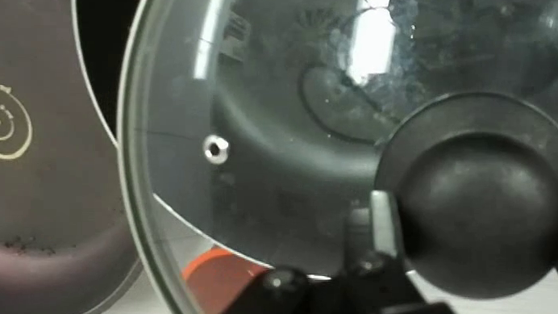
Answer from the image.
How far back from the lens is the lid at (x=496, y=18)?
7 in.
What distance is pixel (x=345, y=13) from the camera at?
It's roughly 7 in from the lens.
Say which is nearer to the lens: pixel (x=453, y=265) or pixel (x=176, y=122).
It's pixel (x=453, y=265).
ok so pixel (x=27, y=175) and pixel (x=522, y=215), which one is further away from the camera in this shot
Probably pixel (x=27, y=175).
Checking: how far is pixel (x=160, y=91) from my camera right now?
Roughly 8 in from the viewpoint.
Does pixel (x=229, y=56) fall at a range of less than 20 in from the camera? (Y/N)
Y
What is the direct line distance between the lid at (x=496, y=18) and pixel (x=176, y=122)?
Roughly 4 in in a straight line.
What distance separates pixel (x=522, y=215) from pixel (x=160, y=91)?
Roughly 5 in in a straight line.
